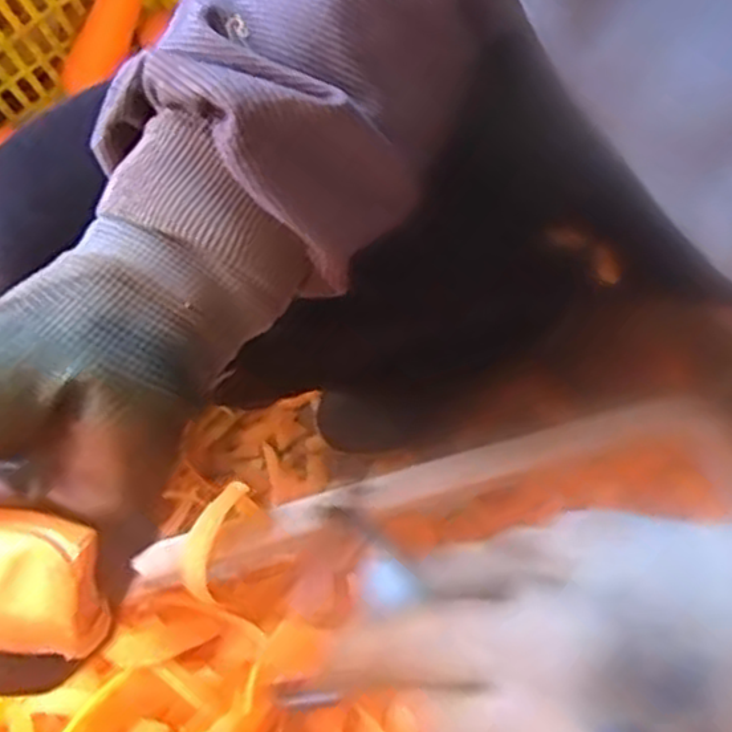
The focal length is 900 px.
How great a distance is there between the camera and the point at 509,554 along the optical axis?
0.267 m

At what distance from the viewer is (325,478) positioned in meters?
0.449

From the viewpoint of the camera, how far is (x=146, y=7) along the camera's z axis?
2.529 ft

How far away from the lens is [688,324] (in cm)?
44.2

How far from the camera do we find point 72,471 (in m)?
0.269

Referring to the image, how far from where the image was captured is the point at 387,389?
0.465 meters

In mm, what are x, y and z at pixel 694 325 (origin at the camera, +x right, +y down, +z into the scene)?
(165, -22, 441)

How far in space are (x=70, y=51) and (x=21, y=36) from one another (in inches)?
1.56

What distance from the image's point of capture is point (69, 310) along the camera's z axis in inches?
10.08

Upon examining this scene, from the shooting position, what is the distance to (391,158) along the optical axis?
28.9 centimetres

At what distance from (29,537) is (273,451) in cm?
19.4

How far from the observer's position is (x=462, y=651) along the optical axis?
24.2cm

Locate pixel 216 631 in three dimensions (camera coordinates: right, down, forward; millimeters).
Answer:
(-72, 128, 472)

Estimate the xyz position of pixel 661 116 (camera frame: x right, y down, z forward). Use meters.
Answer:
(0.078, -0.066, 0.225)
